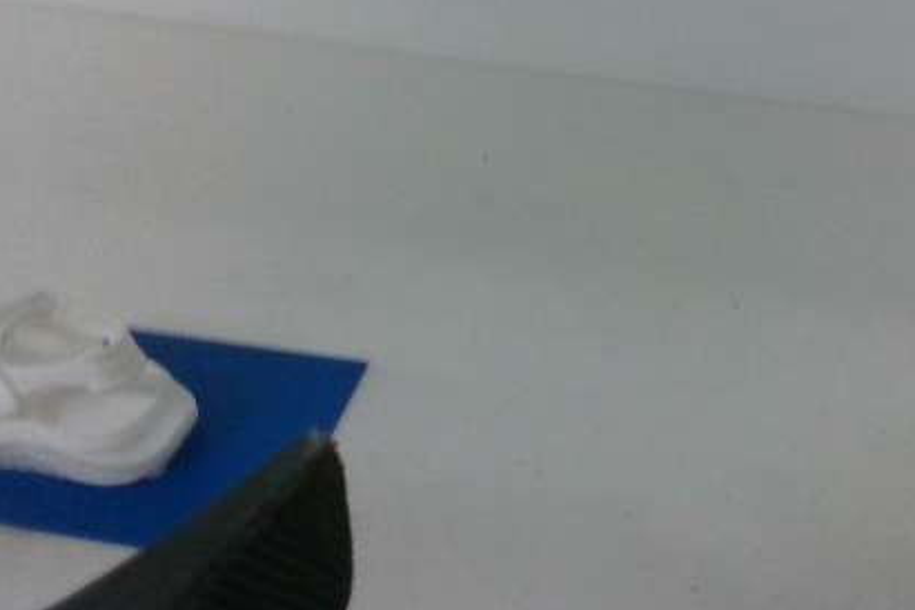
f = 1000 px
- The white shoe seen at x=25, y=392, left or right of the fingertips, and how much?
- 195 mm left, more or less.
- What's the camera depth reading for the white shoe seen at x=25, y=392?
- 333 mm, roughly.
